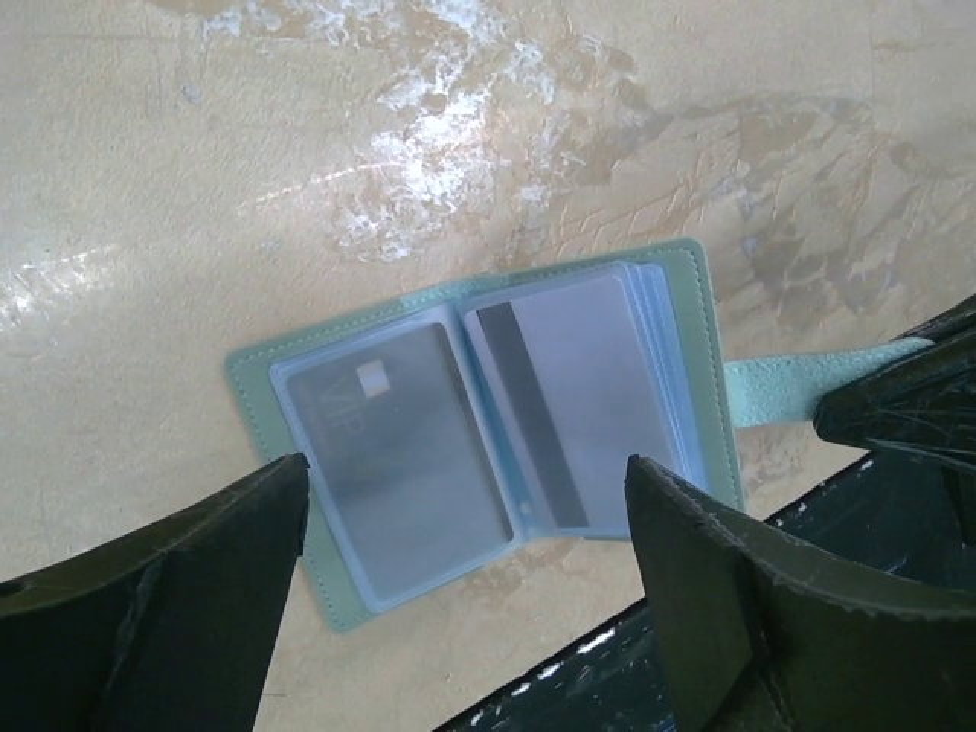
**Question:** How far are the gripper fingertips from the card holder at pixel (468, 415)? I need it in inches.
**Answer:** 2.4 inches

